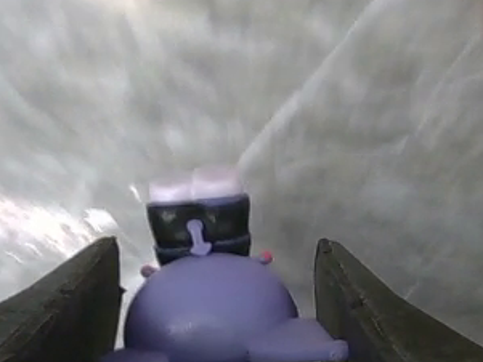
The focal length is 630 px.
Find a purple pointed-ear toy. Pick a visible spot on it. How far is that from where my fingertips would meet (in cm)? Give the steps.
Where the fingertips would meet: at (215, 256), depth ≈ 14.9 cm
Purple pointed-ear toy: at (214, 333), depth ≈ 12.0 cm
Ahead = object depth - fingertip depth = 12.0 - 14.9 = -2.9 cm
Right of the fingertips ≈ 0.1 cm
Down from the fingertips ≈ 1.1 cm
Total distance = sqrt(ahead^2 + right^2 + down^2) = sqrt((-2.9)^2 + 0.1^2 + 1.1^2) = 3.1 cm
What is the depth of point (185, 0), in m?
0.213
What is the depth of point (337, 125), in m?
0.218
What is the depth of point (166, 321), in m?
0.123
